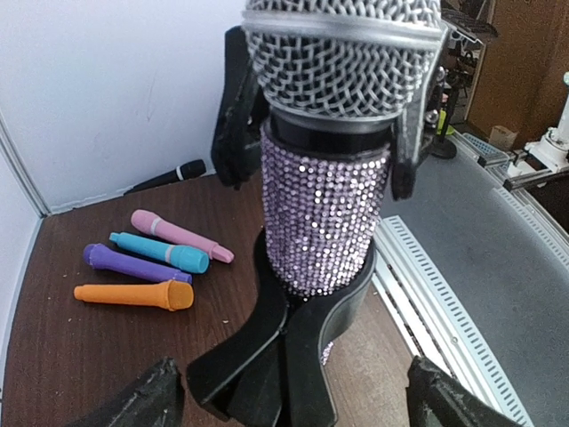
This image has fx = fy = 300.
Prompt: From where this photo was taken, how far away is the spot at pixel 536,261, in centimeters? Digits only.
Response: 49.6

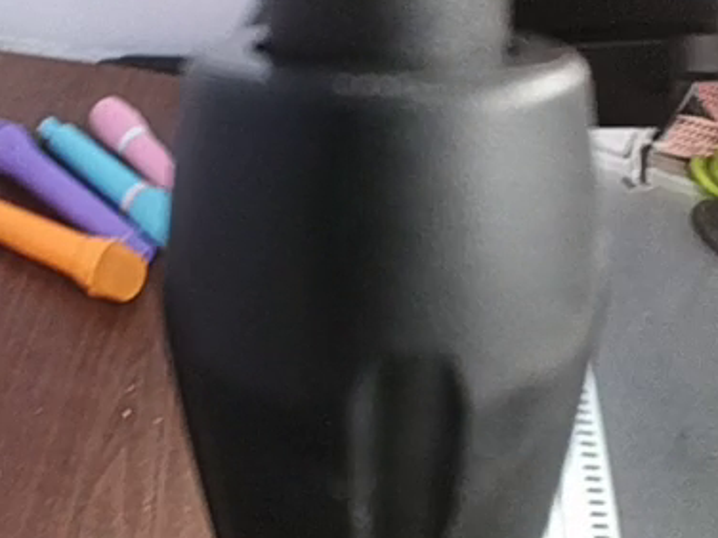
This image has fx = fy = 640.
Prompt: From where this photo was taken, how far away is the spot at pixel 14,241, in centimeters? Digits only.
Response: 50.8

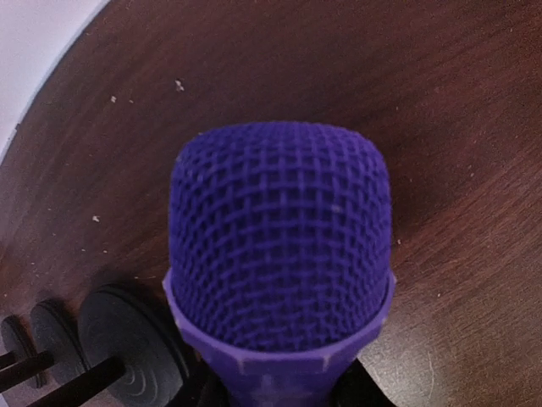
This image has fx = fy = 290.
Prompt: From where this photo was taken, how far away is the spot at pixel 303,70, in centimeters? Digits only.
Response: 13.4

